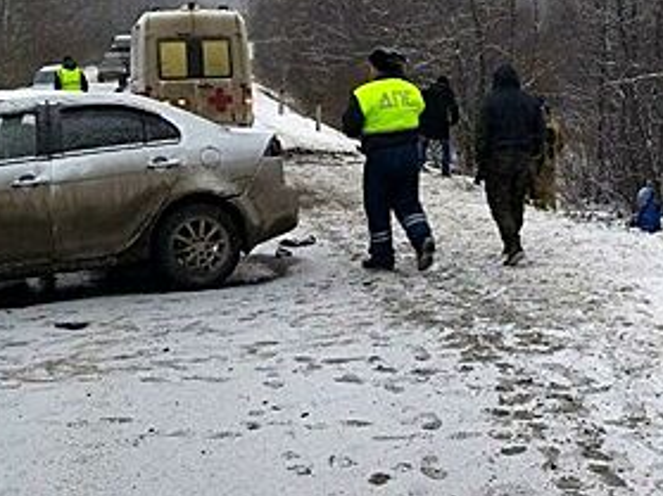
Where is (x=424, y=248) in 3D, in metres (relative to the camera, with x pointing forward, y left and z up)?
(9.81, -0.77, 0.00)

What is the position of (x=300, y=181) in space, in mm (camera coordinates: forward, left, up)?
(19107, 496, 1075)

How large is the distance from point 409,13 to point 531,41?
8.48 m

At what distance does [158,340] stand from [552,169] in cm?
1225

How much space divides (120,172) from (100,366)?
2.47m

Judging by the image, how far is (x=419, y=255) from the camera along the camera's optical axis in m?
9.83

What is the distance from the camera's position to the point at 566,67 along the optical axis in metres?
40.2

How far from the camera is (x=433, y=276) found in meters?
9.55

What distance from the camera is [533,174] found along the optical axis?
10040 mm

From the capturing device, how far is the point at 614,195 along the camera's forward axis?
36.4m

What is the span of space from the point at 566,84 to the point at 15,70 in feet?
90.1

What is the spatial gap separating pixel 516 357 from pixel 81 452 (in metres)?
2.57

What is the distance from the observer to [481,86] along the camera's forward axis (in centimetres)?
3518

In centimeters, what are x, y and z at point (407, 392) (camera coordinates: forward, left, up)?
(601, -39, -73)

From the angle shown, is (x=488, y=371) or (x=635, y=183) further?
(x=635, y=183)

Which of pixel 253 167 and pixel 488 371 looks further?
pixel 253 167

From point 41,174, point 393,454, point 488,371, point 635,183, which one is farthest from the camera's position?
point 635,183

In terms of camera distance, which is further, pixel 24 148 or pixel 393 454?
pixel 24 148

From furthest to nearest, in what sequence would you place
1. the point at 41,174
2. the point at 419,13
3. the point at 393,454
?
the point at 419,13
the point at 41,174
the point at 393,454

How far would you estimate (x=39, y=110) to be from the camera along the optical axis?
29.1 ft

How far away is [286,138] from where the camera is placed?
1208 inches

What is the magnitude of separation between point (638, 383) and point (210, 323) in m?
3.07

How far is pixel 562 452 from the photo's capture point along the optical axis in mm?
4993
